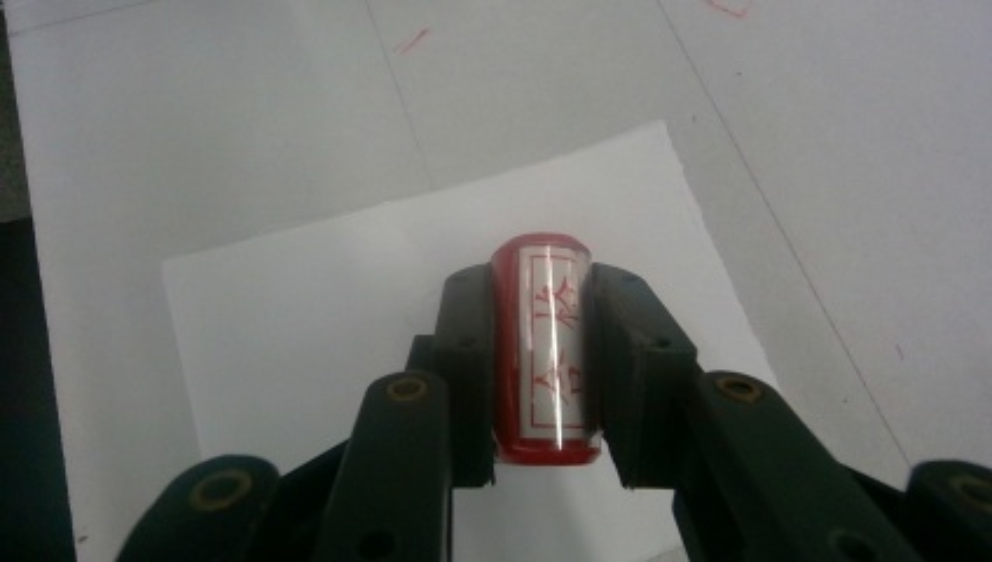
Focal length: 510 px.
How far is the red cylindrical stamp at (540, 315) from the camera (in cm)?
9.4
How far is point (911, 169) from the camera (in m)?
0.155
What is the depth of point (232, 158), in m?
0.145
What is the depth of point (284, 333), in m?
0.132
